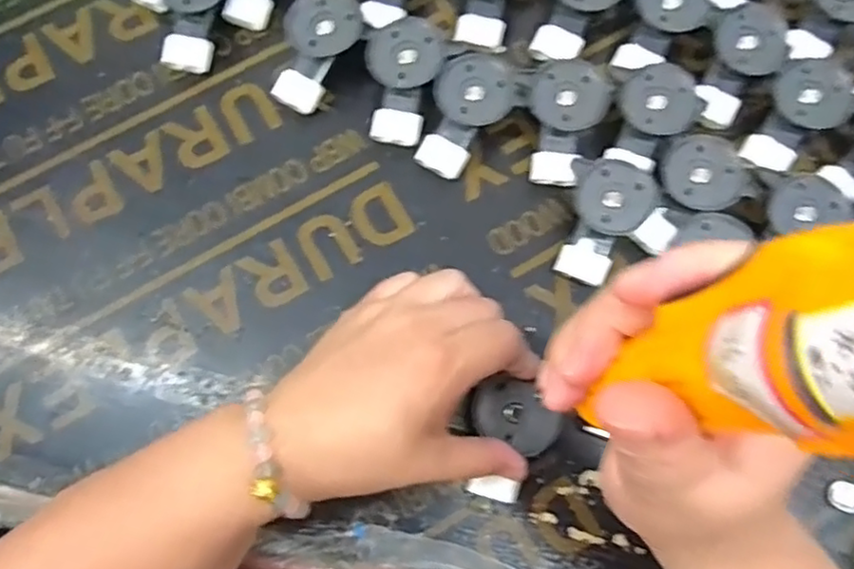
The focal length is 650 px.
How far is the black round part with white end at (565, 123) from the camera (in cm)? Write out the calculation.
Edges: (570, 59), (569, 186)
Actual size ~ 7.3 cm
Size in the image = sqrt((570 - 569)**2 + (186 - 59)**2) = 127 px
Distance from the camera = focal length * actual size / size in the image = 650 * 7.3 / 127 = 37.4 cm
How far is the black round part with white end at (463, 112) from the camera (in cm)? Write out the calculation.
Edges: (499, 58), (421, 166)
Actual size ~ 7.8 cm
Size in the image = sqrt((499 - 421)**2 + (166 - 58)**2) = 133 px
Distance from the camera = focal length * actual size / size in the image = 650 * 7.8 / 133 = 38.1 cm
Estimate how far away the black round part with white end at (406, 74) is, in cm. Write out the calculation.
Edges: (418, 17), (379, 142)
Actual size ~ 7.6 cm
Size in the image = sqrt((418 - 379)**2 + (142 - 17)**2) = 131 px
Distance from the camera = focal length * actual size / size in the image = 650 * 7.6 / 131 = 37.7 cm
